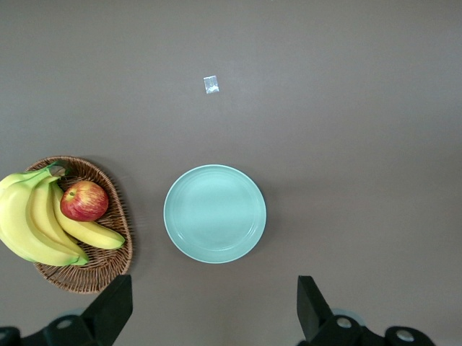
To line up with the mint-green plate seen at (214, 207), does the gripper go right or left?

left

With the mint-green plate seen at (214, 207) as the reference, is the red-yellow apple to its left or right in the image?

left

